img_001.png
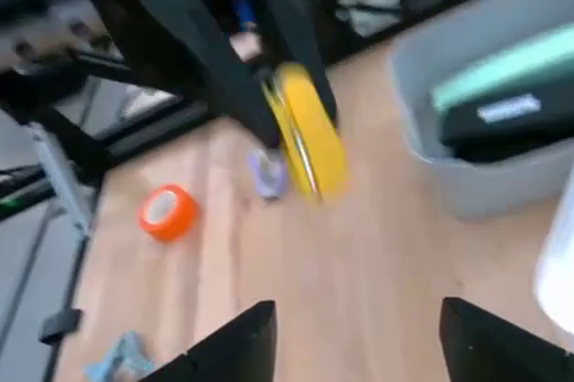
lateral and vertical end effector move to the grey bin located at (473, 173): right by 3 inches, up by 0 inches
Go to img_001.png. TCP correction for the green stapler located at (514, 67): right by 5 inches, up by 3 inches
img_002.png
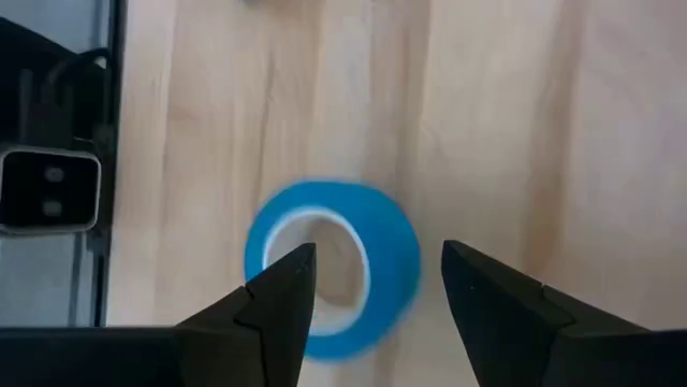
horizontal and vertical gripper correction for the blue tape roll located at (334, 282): left by 1 inch, down by 1 inch
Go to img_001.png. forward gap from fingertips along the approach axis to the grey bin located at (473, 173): 7 inches
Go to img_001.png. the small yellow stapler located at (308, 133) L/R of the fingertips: left
